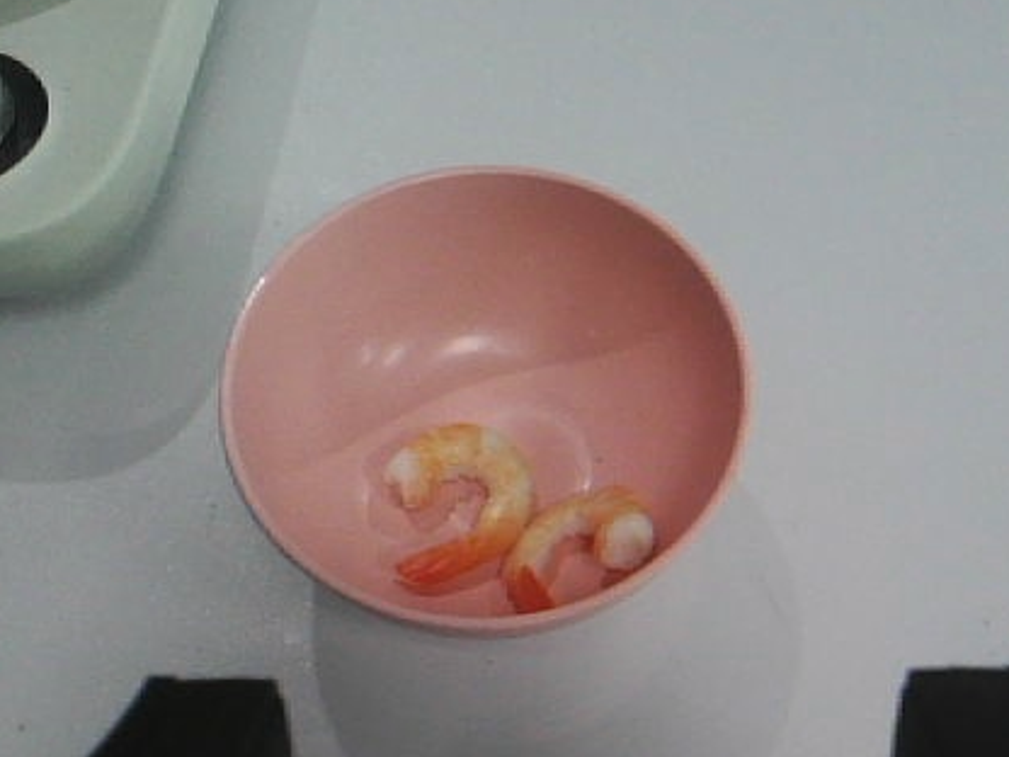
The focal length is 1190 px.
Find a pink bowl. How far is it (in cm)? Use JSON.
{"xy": [517, 302], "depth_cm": 35.5}
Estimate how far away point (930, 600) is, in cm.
34.4
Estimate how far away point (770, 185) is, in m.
0.407
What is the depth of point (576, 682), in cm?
33.1
